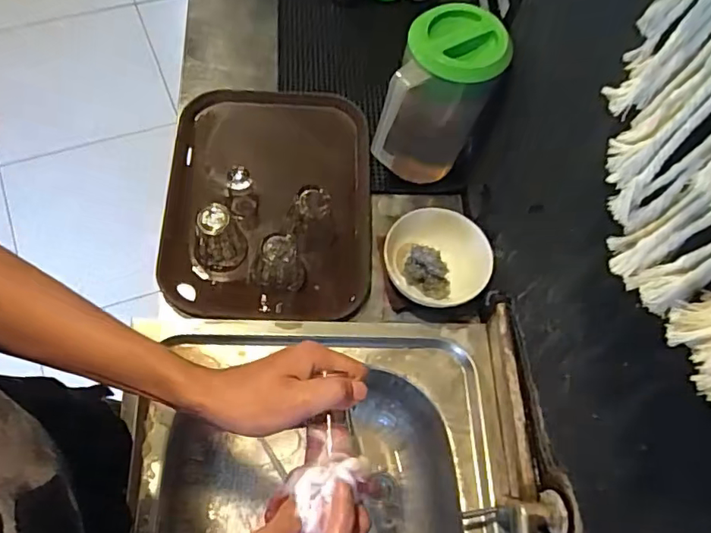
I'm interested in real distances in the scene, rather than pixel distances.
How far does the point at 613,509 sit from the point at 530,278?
276 millimetres

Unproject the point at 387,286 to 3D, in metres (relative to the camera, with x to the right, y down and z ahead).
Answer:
(0.045, 0.033, 0.811)

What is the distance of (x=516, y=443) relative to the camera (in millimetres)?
654

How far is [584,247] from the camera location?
1.938 feet

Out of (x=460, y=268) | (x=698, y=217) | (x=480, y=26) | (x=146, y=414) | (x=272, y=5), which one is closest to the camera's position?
(x=698, y=217)

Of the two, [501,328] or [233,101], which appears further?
[233,101]

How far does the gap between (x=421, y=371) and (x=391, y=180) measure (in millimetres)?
322

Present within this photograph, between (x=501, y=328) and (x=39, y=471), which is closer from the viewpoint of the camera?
(x=39, y=471)

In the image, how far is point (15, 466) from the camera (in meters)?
0.327

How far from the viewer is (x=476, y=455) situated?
0.697m

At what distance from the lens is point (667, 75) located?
1.256 ft

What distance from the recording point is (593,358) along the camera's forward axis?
1.776 ft

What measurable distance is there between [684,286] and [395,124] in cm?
53.3

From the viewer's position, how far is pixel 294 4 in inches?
45.90

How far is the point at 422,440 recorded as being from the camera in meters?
0.768

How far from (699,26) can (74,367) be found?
1.502 ft

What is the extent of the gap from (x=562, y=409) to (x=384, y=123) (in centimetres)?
42.8

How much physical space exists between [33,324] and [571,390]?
507 mm

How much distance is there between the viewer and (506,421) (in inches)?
27.08

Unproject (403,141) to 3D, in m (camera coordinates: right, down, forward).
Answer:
(0.068, -0.184, 0.853)

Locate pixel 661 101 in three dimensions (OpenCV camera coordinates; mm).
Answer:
(191, -102, 382)

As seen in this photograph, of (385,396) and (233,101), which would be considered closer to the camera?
(385,396)

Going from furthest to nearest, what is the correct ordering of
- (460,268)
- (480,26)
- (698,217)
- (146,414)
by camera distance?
(460,268), (480,26), (146,414), (698,217)
